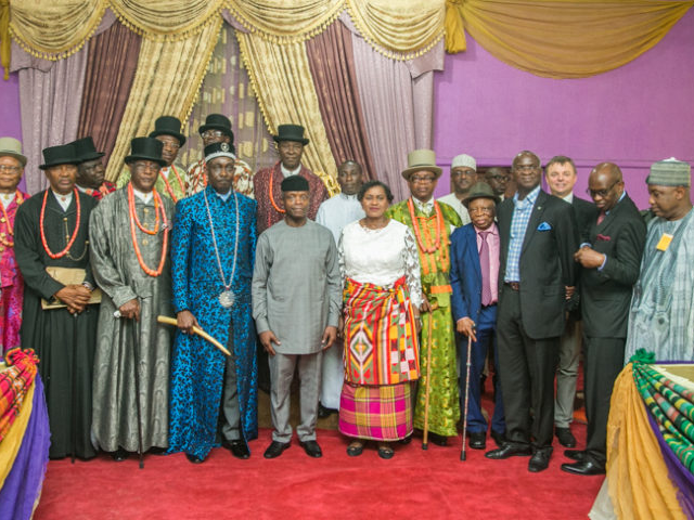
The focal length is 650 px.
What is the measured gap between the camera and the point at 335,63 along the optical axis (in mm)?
6394

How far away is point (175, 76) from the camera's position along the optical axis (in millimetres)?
6251

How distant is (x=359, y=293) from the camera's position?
4.17m

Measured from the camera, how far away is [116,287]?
391 cm

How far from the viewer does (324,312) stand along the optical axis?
4162 millimetres

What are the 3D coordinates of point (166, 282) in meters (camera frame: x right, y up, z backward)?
(-1.14, -0.14, -4.13)

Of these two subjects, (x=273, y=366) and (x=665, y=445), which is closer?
(x=665, y=445)

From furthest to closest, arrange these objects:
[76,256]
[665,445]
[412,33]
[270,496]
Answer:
[412,33]
[76,256]
[270,496]
[665,445]

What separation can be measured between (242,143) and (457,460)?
385 cm

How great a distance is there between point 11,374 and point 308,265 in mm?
1852

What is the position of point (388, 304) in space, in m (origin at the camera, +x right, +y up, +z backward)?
(0.26, -0.28, -4.11)

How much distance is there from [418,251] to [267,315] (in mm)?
1078

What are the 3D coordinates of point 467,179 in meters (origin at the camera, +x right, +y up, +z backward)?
(1.00, 0.67, -5.44)

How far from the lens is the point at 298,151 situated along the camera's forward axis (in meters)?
4.85

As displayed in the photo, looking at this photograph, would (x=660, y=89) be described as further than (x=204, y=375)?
Yes

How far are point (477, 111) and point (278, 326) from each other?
376cm

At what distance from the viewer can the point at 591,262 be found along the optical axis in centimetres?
361

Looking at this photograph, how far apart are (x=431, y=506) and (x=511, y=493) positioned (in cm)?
48

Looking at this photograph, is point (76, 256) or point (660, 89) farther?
point (660, 89)

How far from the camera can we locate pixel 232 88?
6.51m

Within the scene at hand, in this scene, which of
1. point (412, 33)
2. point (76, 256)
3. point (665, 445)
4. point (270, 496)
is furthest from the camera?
point (412, 33)

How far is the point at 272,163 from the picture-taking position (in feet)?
21.4

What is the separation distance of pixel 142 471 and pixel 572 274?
2.79m
